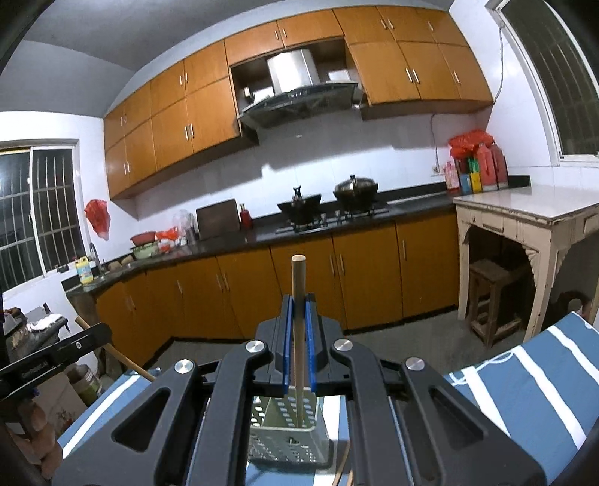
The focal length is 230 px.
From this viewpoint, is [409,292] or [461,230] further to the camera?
[409,292]

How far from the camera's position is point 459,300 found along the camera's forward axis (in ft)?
3.898

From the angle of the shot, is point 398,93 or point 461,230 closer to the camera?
point 461,230

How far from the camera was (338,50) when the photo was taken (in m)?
1.345

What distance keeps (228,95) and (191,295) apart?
1516 mm

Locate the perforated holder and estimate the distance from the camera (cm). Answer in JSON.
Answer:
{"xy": [288, 430], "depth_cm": 17.1}

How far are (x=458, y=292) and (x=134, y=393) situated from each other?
173.8cm

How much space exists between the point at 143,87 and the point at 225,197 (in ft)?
4.789

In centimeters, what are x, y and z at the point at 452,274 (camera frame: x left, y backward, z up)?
(-98.6, -124.6, -20.9)

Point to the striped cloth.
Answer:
(531, 388)

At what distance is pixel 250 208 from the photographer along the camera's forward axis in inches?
76.16

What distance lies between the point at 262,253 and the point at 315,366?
1.344 meters

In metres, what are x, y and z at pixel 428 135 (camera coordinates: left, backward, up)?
(-1.075, -1.559, 0.898)

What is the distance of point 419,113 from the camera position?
4.903ft

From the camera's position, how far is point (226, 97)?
4.569 feet

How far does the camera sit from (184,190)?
6.582 ft

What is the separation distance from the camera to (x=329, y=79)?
1584 mm

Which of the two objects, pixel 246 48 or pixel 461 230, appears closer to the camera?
pixel 461 230

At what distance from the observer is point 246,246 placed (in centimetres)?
140.4
